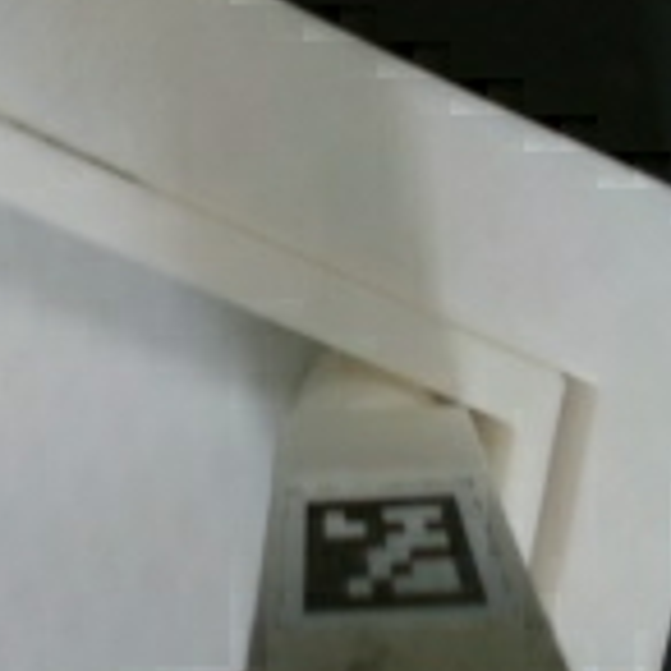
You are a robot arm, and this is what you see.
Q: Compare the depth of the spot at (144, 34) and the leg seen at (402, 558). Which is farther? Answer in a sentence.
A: Ranking the spot at (144, 34) and the leg seen at (402, 558) by depth, the farther comes out as the spot at (144, 34).
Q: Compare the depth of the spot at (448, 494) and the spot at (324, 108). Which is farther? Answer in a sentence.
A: Ranking the spot at (448, 494) and the spot at (324, 108) by depth, the farther comes out as the spot at (324, 108).
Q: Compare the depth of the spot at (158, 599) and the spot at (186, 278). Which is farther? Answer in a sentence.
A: Ranking the spot at (158, 599) and the spot at (186, 278) by depth, the farther comes out as the spot at (158, 599).
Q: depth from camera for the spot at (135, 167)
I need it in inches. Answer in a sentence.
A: Along the camera's viewing axis, the spot at (135, 167) is 4.5in out.
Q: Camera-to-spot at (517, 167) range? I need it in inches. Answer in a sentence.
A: The z-distance from the camera to the spot at (517, 167) is 4.5in.
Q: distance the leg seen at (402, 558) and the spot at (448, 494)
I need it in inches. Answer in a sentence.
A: The distance separating the leg seen at (402, 558) and the spot at (448, 494) is roughly 0.5in.
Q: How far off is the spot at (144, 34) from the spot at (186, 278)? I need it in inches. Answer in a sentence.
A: A straight line from the spot at (186, 278) to the spot at (144, 34) would be 0.9in long.
